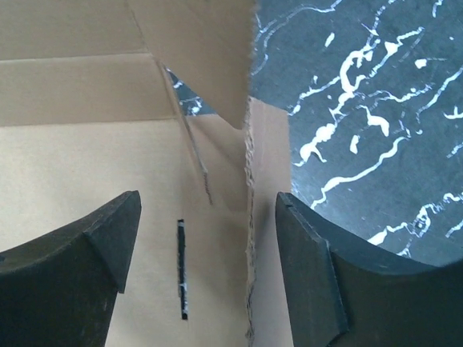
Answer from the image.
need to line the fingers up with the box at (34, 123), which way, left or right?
left
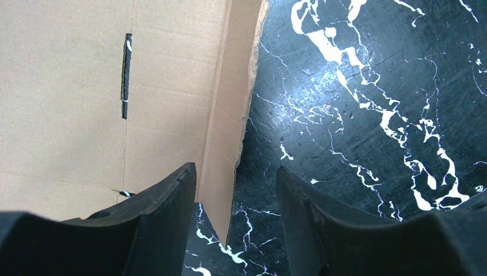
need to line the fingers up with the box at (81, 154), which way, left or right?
left
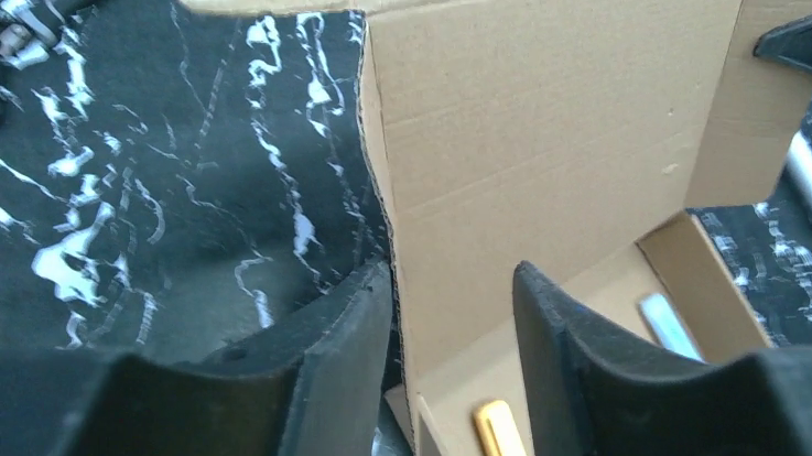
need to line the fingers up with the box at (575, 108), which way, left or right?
right
